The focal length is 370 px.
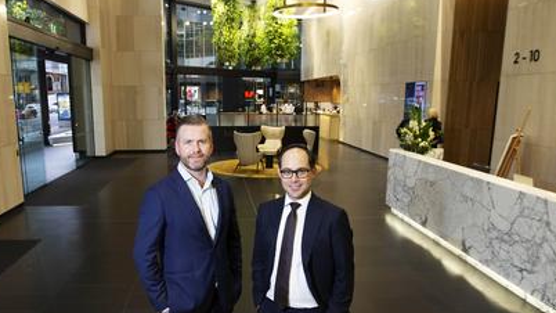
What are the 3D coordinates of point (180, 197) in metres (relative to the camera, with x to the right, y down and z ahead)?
(-0.48, 0.19, 1.73)

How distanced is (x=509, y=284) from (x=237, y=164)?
695 centimetres

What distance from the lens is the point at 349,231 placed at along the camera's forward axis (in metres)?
1.80

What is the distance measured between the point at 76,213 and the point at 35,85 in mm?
3355

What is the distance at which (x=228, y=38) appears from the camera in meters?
15.8

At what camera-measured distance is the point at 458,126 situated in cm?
922

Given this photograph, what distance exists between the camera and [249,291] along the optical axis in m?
3.69

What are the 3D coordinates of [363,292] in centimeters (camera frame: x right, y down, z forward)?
(80, 133, 383)

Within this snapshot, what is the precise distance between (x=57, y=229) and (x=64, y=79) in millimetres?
5902

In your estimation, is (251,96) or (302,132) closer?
(302,132)

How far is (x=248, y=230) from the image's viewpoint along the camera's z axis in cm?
525

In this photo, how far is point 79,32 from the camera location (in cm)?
960

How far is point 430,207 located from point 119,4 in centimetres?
1075

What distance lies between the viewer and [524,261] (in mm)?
3818

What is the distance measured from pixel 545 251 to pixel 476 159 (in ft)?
21.2

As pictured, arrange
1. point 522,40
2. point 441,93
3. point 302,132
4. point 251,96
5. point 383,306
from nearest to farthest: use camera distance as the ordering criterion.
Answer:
point 383,306
point 522,40
point 441,93
point 302,132
point 251,96

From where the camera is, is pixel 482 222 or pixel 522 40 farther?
pixel 522 40

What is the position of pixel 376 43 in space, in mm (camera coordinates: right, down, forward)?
(3039, -3595, 11886)

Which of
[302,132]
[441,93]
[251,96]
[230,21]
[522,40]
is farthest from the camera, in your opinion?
[251,96]

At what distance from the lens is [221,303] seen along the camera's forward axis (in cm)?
192

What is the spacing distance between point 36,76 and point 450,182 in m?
7.95

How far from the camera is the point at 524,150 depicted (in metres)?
6.56
